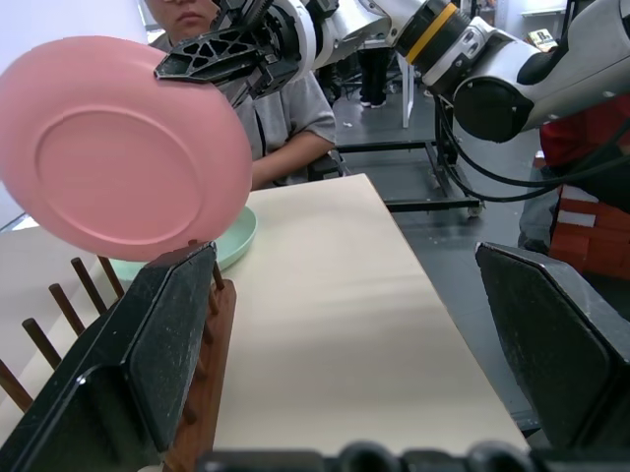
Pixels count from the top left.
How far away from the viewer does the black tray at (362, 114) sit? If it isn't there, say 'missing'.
missing
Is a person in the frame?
yes
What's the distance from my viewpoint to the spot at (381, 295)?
around 392 mm
